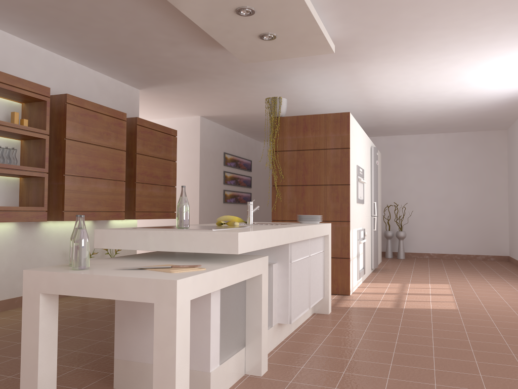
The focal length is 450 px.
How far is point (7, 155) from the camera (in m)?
3.75
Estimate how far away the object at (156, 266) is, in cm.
193.0
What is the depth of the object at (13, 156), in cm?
382.3
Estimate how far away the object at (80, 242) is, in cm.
191.0
